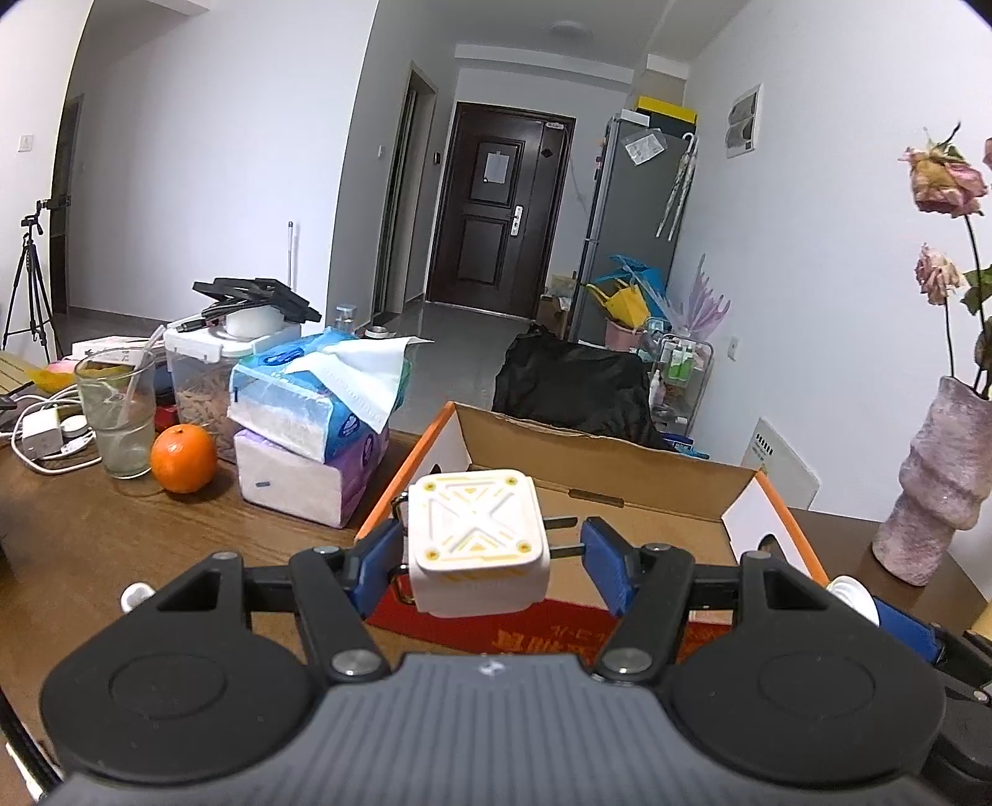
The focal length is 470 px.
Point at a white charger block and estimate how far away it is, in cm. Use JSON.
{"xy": [477, 543], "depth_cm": 12.8}
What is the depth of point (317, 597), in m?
0.079
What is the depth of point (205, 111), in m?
2.050
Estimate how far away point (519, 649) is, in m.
0.253
